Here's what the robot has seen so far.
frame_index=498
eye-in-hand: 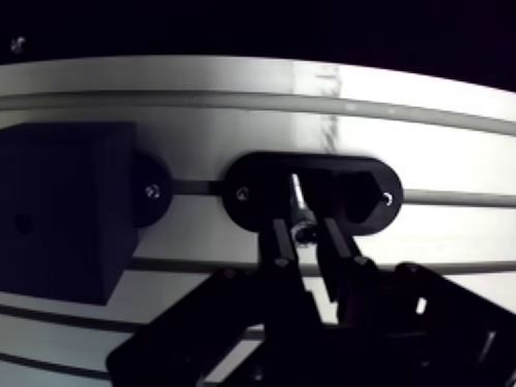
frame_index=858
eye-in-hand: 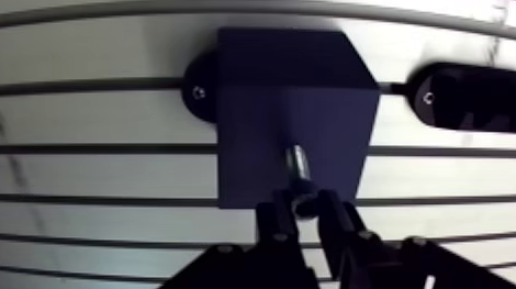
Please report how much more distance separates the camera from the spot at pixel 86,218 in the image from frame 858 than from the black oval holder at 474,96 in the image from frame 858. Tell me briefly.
Just about 7.6 cm.
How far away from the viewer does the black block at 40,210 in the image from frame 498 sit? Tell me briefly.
14.9 cm.
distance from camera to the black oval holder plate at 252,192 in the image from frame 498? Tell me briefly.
21.4 cm or so.
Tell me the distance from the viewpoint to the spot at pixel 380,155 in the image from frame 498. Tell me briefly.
Looks like 22.2 cm.
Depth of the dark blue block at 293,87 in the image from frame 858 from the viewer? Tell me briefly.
Somewhere near 18.2 cm.
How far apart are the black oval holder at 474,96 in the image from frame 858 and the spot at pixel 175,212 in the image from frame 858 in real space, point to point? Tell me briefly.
Estimated: 23.3 cm.
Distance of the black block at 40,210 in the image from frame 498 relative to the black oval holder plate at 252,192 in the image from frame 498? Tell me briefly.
roughly 11.0 cm
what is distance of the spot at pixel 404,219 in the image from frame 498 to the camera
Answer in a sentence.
Its depth is about 23.4 cm.
